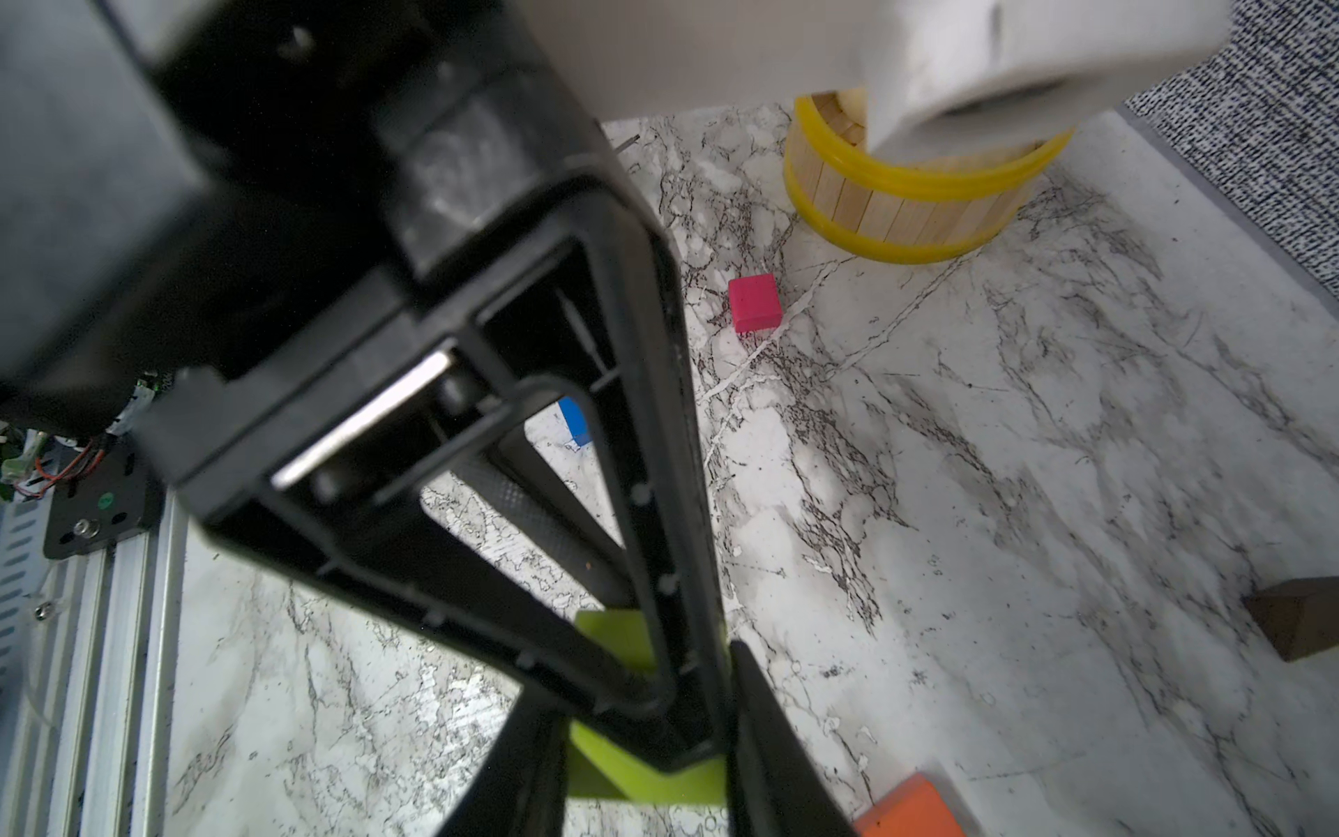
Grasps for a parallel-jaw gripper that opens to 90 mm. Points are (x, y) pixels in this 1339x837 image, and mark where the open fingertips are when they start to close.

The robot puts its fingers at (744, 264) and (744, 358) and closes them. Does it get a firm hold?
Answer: Yes

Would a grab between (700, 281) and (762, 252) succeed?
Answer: No

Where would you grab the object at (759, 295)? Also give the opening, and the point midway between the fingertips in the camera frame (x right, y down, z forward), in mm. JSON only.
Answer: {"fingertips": [[714, 314], [792, 302]], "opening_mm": 52, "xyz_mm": [69, -59, 313]}

